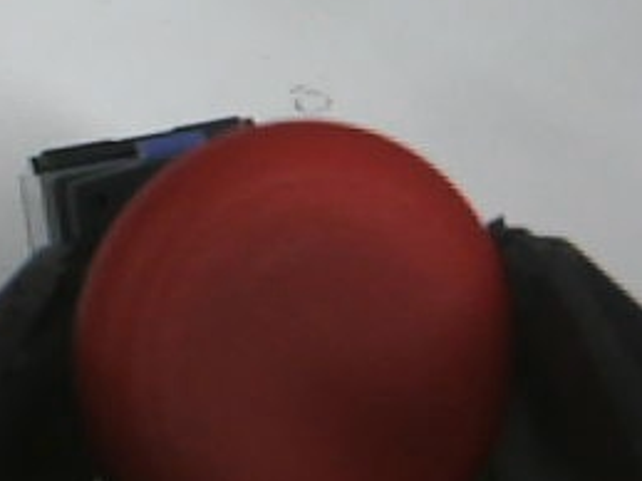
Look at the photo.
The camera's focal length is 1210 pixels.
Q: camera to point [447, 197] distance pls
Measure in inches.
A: Roughly 4 inches from the viewpoint.
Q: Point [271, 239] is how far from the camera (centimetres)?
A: 11 centimetres, roughly.
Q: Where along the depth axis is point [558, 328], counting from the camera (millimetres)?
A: The camera is 106 millimetres from point [558, 328].
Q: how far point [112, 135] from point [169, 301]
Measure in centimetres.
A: My estimate is 15 centimetres.
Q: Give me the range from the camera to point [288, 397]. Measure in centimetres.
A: Approximately 11 centimetres.
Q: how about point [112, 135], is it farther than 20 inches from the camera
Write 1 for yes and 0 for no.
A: 0
